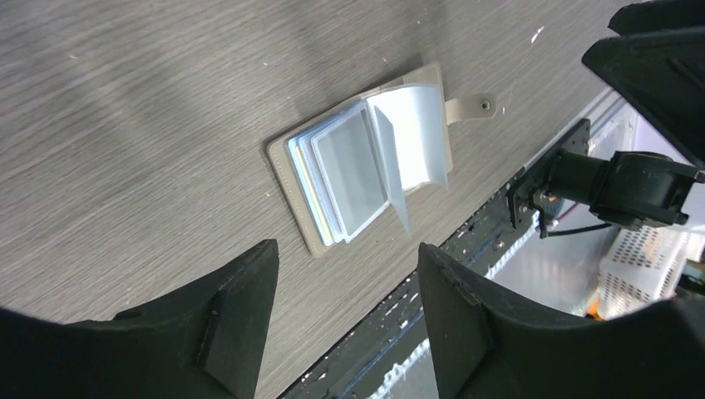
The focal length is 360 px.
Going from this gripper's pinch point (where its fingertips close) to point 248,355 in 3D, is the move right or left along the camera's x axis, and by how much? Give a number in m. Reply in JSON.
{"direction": "left", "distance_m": 0.027}

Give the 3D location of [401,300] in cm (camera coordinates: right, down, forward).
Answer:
(5.3, 10.9, 39.0)

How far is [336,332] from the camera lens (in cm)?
34.2

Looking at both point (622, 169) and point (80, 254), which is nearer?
point (80, 254)

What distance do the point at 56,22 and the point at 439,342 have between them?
0.683ft

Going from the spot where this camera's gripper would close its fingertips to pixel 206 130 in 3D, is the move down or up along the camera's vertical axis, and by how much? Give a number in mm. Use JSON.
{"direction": "up", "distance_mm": 60}

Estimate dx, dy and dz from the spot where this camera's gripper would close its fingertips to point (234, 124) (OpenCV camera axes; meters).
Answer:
(-0.070, -0.066, 0.073)

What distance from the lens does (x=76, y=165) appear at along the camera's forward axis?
18.0cm

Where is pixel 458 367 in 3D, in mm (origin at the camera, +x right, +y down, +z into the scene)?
(27, 42, 90)

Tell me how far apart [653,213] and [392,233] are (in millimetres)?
291

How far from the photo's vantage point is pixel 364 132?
0.270 meters

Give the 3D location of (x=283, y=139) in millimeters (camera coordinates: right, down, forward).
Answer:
(-47, -42, 245)

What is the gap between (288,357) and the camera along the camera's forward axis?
1.029 ft

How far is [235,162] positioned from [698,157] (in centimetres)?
24.6

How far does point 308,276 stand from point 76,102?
0.636ft

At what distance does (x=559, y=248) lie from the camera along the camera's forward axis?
0.628 metres

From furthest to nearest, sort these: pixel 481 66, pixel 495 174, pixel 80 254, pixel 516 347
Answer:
pixel 495 174 → pixel 481 66 → pixel 80 254 → pixel 516 347

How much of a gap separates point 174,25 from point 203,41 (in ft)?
0.052

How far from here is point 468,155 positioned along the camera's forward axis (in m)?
0.383

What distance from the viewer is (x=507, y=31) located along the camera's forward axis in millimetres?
358

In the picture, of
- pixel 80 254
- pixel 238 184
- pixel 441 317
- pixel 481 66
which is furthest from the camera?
pixel 481 66

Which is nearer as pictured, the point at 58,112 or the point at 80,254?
the point at 58,112

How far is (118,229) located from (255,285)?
0.447 ft

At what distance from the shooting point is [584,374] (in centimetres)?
4.7

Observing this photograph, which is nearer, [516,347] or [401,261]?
[516,347]

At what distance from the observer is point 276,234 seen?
26.7 cm

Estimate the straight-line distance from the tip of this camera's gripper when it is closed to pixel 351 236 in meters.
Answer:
0.141
